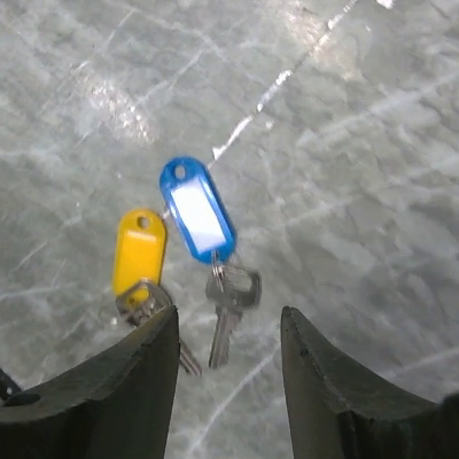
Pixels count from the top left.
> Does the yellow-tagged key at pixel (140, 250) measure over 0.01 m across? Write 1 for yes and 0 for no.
1
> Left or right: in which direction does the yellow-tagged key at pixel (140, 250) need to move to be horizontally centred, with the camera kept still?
right
